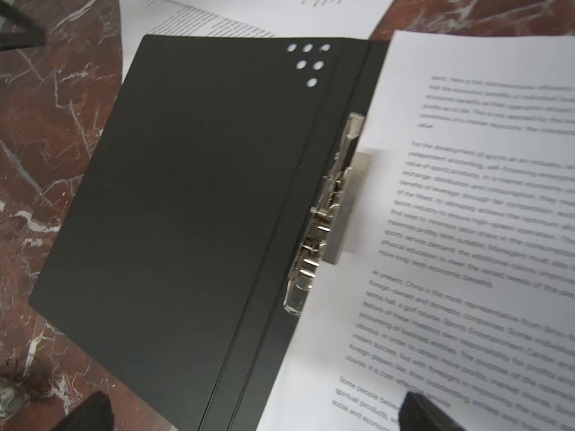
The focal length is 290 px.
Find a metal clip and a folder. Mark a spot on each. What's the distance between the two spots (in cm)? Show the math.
Metal clip: at (308, 261), depth ~ 20.2 cm
Folder: at (207, 221), depth ~ 24.5 cm
Gap in the image plane ~ 8.1 cm
Depth gap = 24.5 - 20.2 = 4.3 cm
Total distance = sqrt(gap in the image plane**2 + depth gap**2) = sqrt(8.1**2 + 4.3**2) = 9.2 cm
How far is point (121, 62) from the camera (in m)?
0.35
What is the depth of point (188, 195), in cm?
26.0
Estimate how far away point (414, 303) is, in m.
0.17
